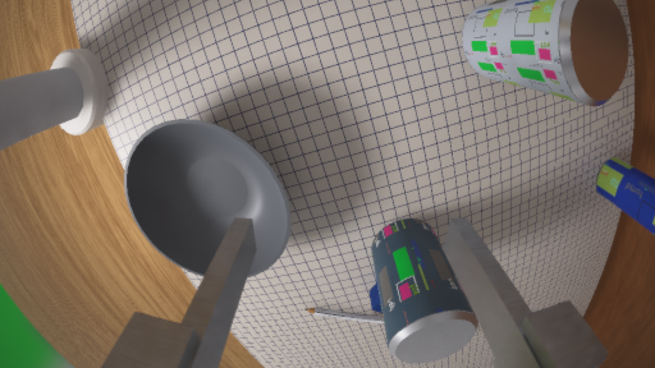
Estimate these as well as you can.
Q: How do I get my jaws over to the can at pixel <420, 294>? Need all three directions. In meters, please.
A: 0.052 metres to the right, then 0.081 metres down, then 0.038 metres forward
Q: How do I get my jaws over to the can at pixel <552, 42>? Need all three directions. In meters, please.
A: 0.098 metres to the right, then 0.082 metres up, then 0.022 metres forward
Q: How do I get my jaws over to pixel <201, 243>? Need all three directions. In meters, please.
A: 0.134 metres to the left, then 0.103 metres down, then 0.116 metres forward
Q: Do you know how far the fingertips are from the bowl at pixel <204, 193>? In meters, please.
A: 0.191 metres
